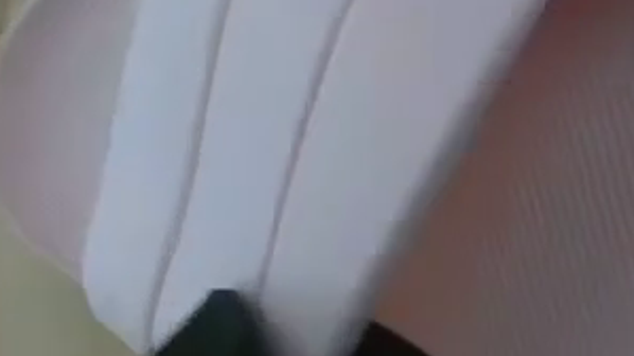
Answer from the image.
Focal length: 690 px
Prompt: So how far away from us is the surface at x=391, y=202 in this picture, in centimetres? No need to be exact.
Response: About 9 cm.

